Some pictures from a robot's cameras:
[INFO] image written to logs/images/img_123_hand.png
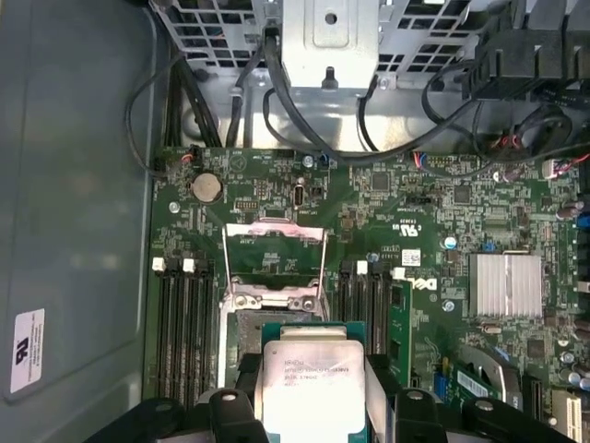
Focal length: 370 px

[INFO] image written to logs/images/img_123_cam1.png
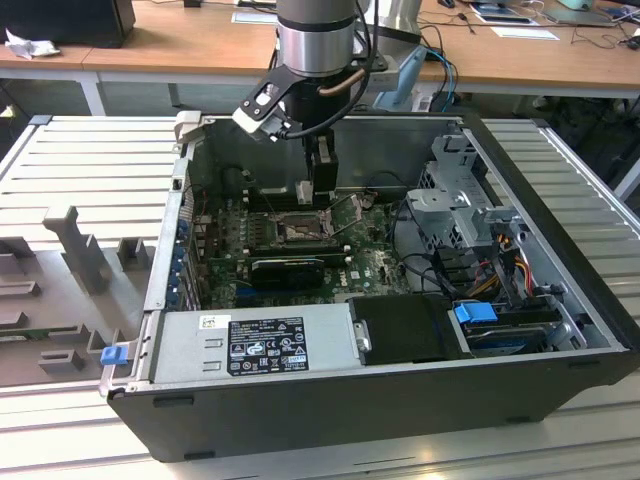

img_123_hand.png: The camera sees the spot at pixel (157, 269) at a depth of 240 mm.
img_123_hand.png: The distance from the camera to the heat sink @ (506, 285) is 245 mm.
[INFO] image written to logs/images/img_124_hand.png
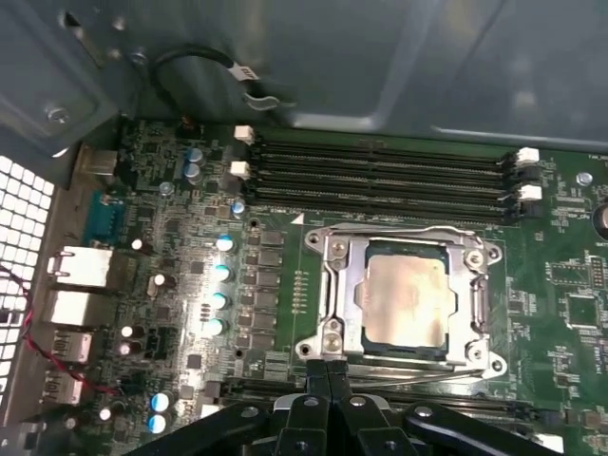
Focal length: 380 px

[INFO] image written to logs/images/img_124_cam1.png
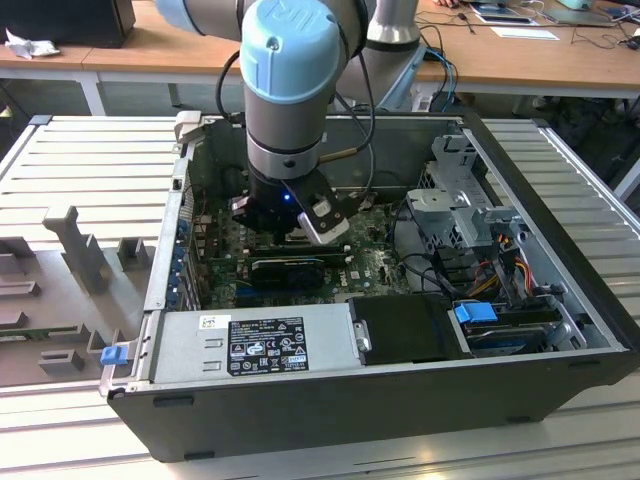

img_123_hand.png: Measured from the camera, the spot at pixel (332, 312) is 254 mm away.
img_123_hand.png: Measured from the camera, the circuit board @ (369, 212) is 259 mm away.
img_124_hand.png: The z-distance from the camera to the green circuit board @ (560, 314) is 189 mm.
